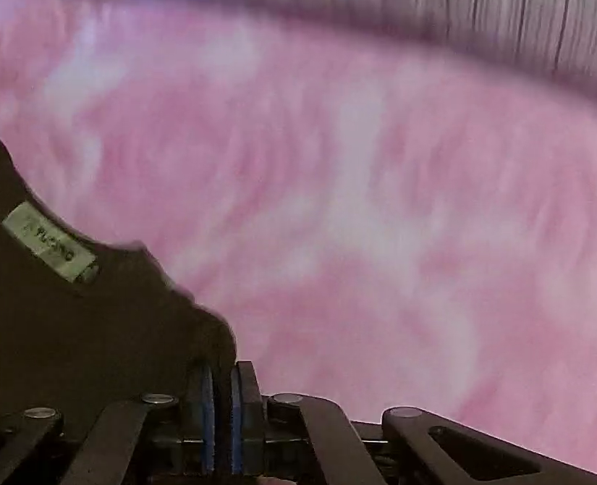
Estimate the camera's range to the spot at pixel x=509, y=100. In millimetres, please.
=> 247 millimeters.
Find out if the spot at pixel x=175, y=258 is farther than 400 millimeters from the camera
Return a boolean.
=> False
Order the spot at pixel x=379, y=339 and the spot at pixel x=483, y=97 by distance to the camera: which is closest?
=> The spot at pixel x=379, y=339.
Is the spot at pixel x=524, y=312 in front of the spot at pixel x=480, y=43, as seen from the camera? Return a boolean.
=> True
